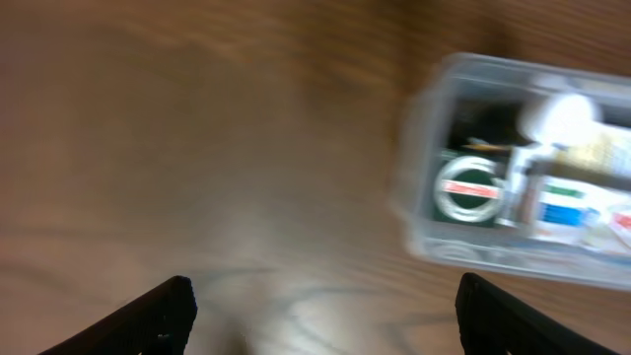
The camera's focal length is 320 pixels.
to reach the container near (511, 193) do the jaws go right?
Yes

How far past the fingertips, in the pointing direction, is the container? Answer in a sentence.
Ignoring sideways offset, the container is ahead of the fingertips along the tool axis by 17.1 centimeters.

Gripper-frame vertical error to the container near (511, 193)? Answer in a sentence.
The up/down offset of the container near (511, 193) from the tool axis, in the end effector's frame, is 6.1 centimeters down.

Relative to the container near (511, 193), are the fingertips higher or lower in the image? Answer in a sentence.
In the image, the fingertips appear lower than the container near (511, 193).

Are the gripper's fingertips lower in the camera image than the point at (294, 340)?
No.

